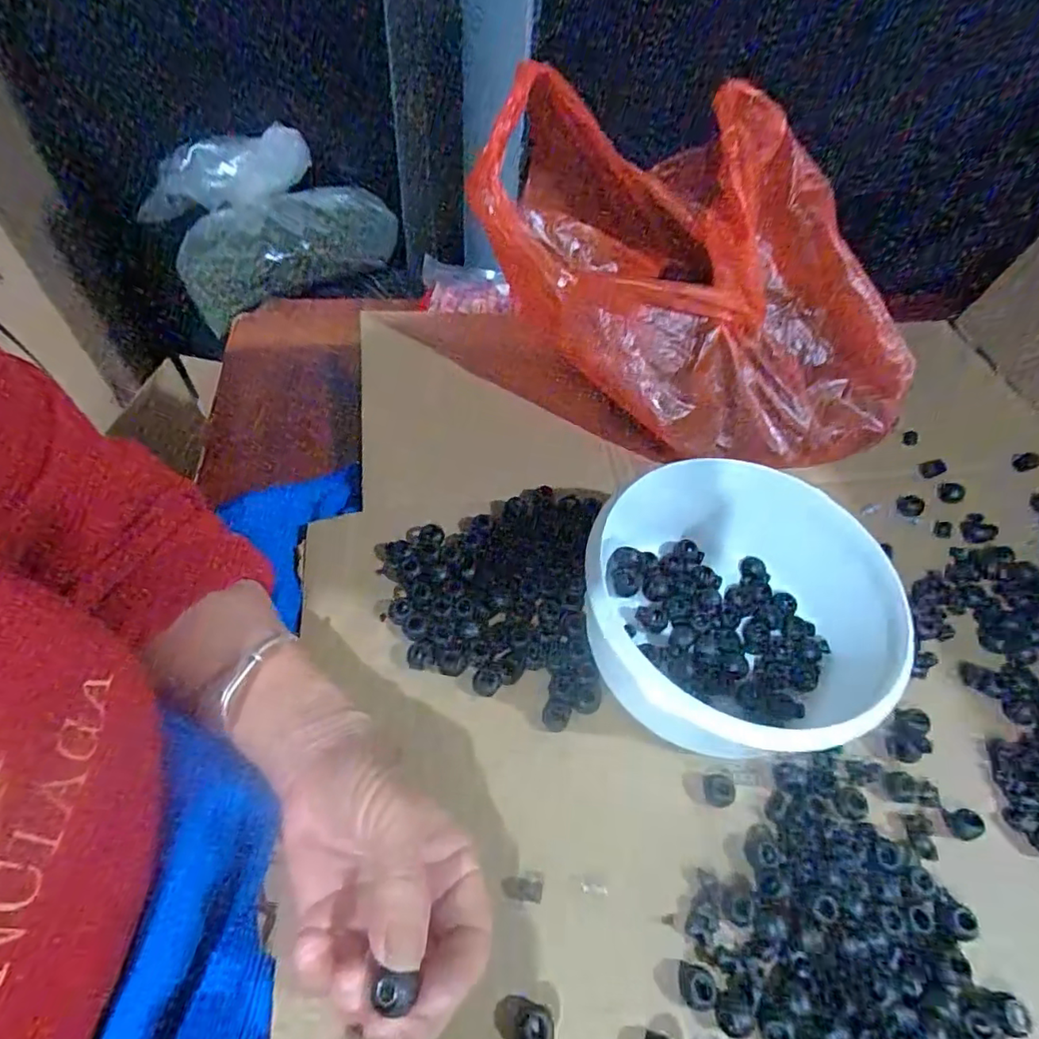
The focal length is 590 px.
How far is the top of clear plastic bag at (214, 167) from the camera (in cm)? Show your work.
Endpoints: (141, 204), (311, 164)
True size ≈ 23.8 cm
Size in pixels = √((311 − 141)² + (204 − 164)²) = 175 px
Depth = focal length × true size / size in pixels = 590 × 23.8 / 175 = 80.2 cm
